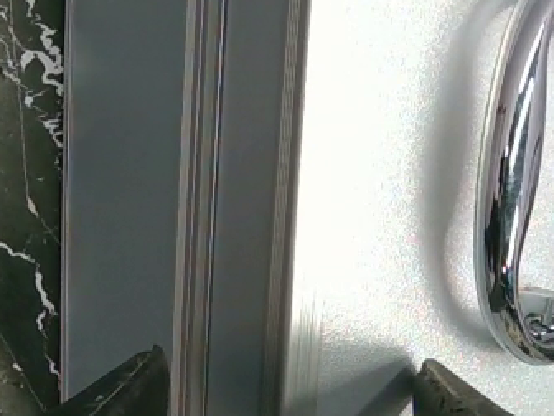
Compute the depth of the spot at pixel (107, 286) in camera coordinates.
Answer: 8 in
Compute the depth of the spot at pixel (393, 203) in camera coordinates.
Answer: 5 in
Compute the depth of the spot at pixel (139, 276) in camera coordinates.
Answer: 7 in
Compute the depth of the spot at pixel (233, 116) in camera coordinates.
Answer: 5 in
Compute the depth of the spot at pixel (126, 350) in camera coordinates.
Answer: 7 in
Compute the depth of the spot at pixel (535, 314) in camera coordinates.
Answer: 6 in
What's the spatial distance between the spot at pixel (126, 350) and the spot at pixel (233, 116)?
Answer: 3 in
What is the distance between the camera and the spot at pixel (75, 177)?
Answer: 9 in
